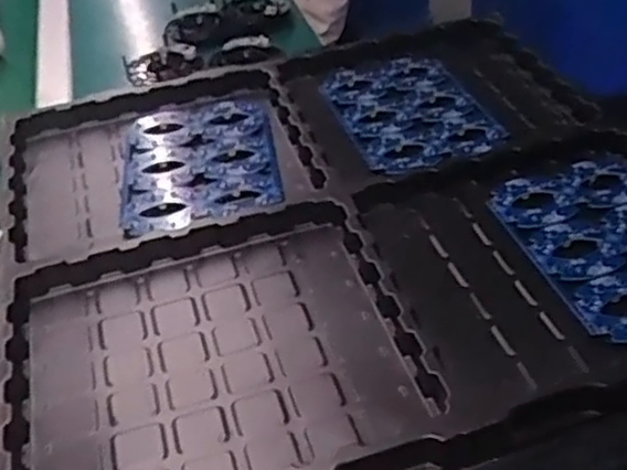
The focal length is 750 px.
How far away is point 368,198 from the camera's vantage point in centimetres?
64.1

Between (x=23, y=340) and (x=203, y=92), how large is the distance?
35.7 cm

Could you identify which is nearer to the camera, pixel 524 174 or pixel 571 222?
pixel 571 222

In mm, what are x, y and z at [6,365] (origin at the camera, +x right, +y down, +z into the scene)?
(-204, 88, 516)

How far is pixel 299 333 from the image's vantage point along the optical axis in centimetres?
54.8

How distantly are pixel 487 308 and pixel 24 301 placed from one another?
1.178 ft

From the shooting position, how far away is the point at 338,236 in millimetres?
627

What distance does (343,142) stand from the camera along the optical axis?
28.36 inches

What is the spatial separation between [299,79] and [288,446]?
47.5cm

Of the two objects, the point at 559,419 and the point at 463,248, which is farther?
the point at 463,248

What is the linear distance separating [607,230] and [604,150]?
0.116 m

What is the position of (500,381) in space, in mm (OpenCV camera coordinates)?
(124, 97, 485)

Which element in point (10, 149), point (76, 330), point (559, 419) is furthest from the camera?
point (10, 149)

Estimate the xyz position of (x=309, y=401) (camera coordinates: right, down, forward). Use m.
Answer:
(-0.003, 0.110, 0.492)

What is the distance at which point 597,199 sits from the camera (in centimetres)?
62.1

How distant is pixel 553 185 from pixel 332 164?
0.195 metres

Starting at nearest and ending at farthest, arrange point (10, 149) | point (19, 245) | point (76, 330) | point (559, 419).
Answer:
1. point (559, 419)
2. point (76, 330)
3. point (19, 245)
4. point (10, 149)

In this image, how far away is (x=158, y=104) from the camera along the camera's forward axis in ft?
2.676

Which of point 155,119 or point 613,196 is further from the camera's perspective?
point 155,119

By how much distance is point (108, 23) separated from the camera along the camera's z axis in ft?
5.164

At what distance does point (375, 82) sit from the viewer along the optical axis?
0.825m

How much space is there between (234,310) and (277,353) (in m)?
0.060

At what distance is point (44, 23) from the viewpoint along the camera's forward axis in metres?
1.292
